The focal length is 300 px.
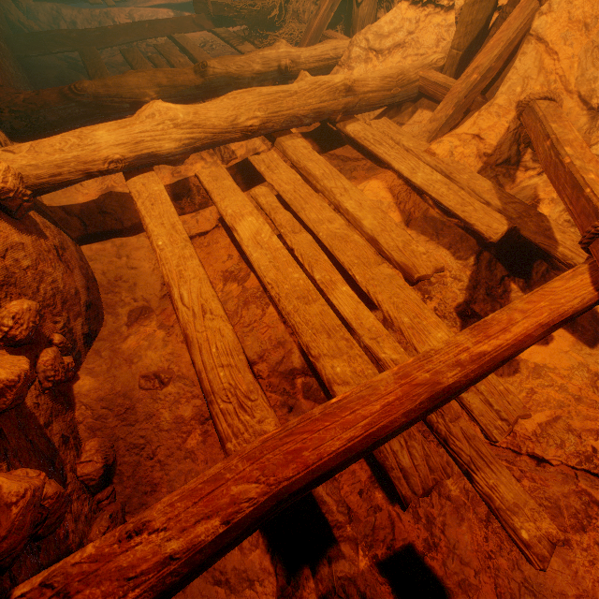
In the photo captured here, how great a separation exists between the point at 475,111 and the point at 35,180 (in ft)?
12.0

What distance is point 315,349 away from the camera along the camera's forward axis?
60.5 inches

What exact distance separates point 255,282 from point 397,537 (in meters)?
1.87

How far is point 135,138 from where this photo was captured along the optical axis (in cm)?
230

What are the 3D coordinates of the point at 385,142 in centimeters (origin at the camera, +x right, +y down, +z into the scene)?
(79, -145, 278)

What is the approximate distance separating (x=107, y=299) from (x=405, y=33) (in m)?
4.39

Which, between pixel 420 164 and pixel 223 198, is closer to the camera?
pixel 223 198

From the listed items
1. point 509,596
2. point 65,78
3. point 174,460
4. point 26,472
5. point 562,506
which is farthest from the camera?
point 65,78

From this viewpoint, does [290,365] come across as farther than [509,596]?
Yes

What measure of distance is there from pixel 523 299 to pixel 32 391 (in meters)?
2.56

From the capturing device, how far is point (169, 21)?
183 inches

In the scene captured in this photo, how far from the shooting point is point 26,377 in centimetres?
129

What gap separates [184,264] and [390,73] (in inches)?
112

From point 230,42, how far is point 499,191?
459 cm

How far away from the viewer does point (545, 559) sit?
106cm

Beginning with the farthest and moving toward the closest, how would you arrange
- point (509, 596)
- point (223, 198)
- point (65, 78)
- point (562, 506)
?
point (65, 78), point (223, 198), point (562, 506), point (509, 596)

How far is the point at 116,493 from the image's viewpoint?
1820 millimetres

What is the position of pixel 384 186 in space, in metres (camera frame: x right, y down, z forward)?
(0.76, -1.01, 2.68)

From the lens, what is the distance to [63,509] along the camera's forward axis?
1.24 m

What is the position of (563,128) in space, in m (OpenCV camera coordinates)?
(1.79, -1.16, 2.03)

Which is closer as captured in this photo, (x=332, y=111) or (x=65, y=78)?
(x=332, y=111)

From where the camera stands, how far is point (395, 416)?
1.09 m

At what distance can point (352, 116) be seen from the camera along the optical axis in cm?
310
